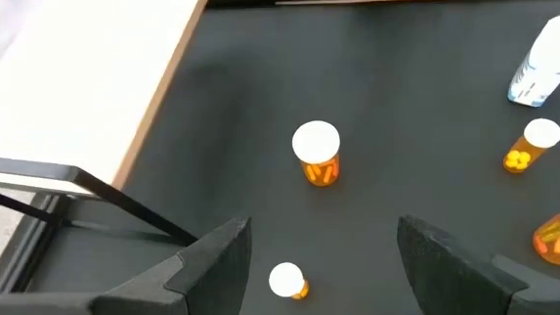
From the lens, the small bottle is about 0.26 meters away.
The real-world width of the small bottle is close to 0.03 meters.
